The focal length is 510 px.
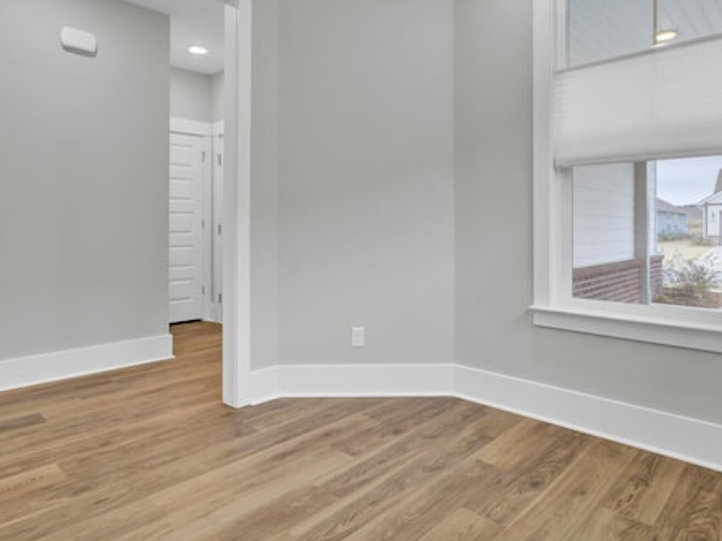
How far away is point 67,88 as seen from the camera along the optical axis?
342 centimetres

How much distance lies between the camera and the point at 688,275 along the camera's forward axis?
2483mm

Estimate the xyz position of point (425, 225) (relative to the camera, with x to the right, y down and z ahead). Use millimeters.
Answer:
(391, -280, 3126)

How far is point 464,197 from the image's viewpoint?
3081mm

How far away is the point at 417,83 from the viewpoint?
10.1 feet

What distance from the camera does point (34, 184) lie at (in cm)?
330

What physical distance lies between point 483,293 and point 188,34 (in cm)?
340

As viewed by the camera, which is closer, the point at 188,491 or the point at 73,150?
the point at 188,491

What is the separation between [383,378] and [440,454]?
2.69 ft

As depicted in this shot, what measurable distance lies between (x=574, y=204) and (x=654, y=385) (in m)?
0.98

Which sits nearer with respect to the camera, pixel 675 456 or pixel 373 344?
pixel 675 456

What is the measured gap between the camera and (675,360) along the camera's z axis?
2406 millimetres

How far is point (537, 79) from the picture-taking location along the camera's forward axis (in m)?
2.73

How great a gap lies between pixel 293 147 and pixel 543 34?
1517 millimetres

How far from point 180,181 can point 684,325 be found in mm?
4715

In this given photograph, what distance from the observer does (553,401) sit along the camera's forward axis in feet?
9.18

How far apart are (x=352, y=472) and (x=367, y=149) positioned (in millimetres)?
1812

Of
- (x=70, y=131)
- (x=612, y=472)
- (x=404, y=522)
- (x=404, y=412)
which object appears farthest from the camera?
(x=70, y=131)

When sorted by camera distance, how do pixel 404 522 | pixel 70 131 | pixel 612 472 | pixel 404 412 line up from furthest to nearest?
pixel 70 131 > pixel 404 412 > pixel 612 472 > pixel 404 522

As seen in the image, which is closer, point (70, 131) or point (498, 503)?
point (498, 503)

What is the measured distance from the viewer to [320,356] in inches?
124

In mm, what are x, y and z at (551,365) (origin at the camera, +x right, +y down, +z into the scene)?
(1020, 507, 2811)

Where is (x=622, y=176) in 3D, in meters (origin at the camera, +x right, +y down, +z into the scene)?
(1.34, -0.48, 2.65)
